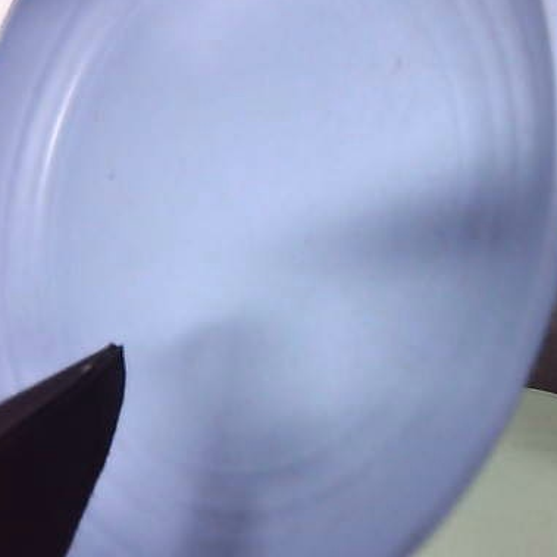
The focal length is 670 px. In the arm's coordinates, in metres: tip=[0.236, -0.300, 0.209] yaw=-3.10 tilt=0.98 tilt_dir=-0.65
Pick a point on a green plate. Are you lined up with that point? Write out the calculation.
Green plate: at (531, 509)
Going straight down, the gripper lands at: (481, 362)
Gap right in the picture: about -0.093 m (measured in the arm's xy plane; from this camera angle, the point appears right of the landing spot)
Gap up in the picture: about -0.067 m
Picture right, in the arm's axes = (cos(yaw), sin(yaw)) = (cos(-3.10), sin(-3.10)) = (-0.999, -0.042)
Picture up, in the arm's axes = (-sin(yaw), cos(yaw)) = (0.042, -0.999)
Move = gap right * picture right + gap up * picture up = -0.093 * (-0.999, -0.042) + (-0.067) * (0.042, -0.999) = (0.090, 0.071) m
Target = tip + move = (0.236, -0.300) + (0.090, 0.071) = (0.326, -0.229) m
Length of the move = sqrt(0.090^2 + 0.071^2) = 0.115 m
Lined up (within 0.02 m)? 0.115 >= 0.02, so no
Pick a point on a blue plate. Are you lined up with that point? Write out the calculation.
Blue plate: at (282, 169)
Going straight down, the gripper lands at: (481, 362)
Gap right in the picture: about -0.052 m
Gap up in the picture: about 0.055 m
Picture right, in the arm's axes = (cos(yaw), sin(yaw)) = (cos(-3.10), sin(-3.10)) = (-0.999, -0.042)
Picture up, in the arm's axes = (-sin(yaw), cos(yaw)) = (0.042, -0.999)
Move = gap right * picture right + gap up * picture up = -0.052 * (-0.999, -0.042) + 0.055 * (0.042, -0.999) = (0.054, -0.053) m
Target = tip + move = (0.236, -0.300) + (0.054, -0.053) = (0.290, -0.353) m
Length of the move = sqrt(0.054^2 + (-0.053)^2) = 0.076 m
Lined up (within 0.02 m)? 0.076 >= 0.02, so no
